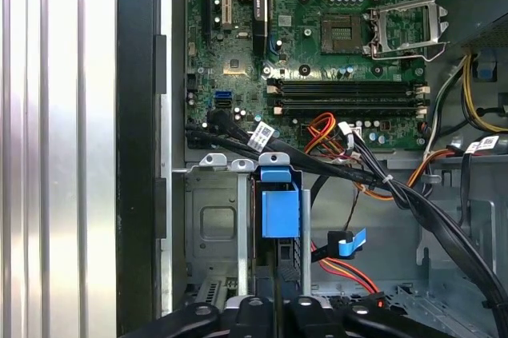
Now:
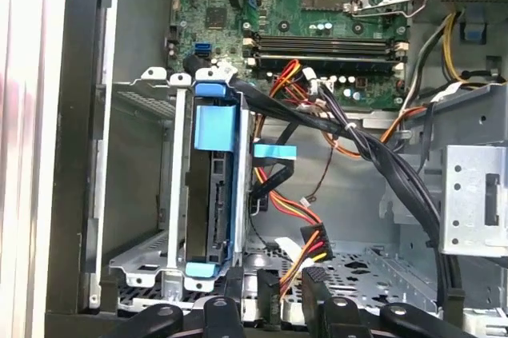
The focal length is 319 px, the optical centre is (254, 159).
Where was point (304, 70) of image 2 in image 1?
[339, 125]
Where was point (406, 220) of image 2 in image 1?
[442, 265]
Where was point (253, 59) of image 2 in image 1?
[279, 109]
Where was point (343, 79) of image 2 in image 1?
[368, 123]
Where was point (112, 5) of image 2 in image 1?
[167, 91]
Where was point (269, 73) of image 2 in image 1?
[294, 121]
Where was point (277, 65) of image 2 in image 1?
[303, 113]
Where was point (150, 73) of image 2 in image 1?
[209, 159]
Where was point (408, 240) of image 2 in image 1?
[440, 281]
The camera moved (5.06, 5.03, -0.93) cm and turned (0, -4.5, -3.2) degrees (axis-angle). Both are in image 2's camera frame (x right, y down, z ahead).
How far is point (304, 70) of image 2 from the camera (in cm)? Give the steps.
In image 1: (339, 125)
Lens distortion: small
Without the rotation = (339, 125) rotated by (0, 4.5, 3.2) degrees = (368, 130)
Disparity in x = 368 - 304 = 64 px
Pixels from centre = 368 - 254 = 114 px
Depth = (focal length × move right - pixels from centre × move ahead) / disparity = (319 × 5.06 - 114 × (-0.93)) / 64 = (1614.14 - (-106.02)) / 64 = 1720.16 / 64 = 26.9 cm
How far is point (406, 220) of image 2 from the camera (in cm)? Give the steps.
In image 1: (442, 265)
Lens distortion: small
Without the rotation = (442, 265) rotated by (0, 4.5, 3.2) degrees = (471, 282)
Disparity in x = 471 - 406 = 65 px
Pixels from centre = 471 - 254 = 217 px
Depth = (focal length × move right - pixels from centre × move ahead) / disparity = (319 × 5.06 - 217 × (-0.93)) / 65 = (1614.14 - (-201.81)) / 65 = 1815.95 / 65 = 27.9 cm
